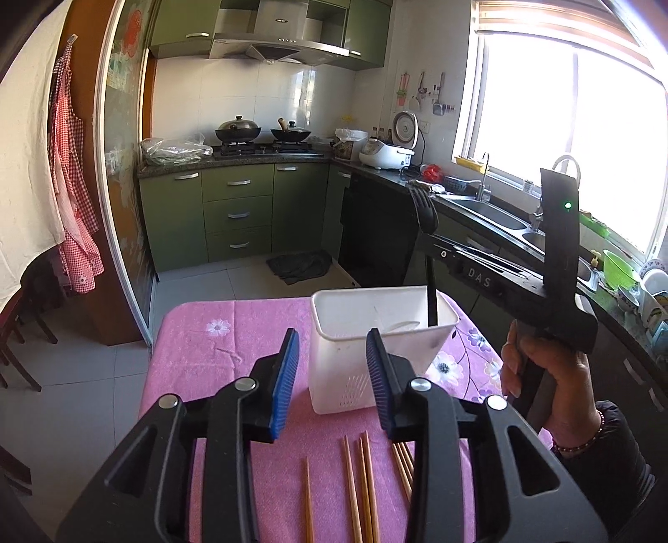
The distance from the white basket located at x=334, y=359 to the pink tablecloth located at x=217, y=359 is 0.217 m.
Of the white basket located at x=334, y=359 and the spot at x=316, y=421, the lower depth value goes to the white basket located at x=334, y=359.
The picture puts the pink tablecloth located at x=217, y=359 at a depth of 0.340 m.
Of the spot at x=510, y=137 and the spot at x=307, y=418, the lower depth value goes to the spot at x=307, y=418.
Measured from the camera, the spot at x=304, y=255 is 2.002 m away.
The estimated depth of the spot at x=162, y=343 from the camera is 0.339 m.
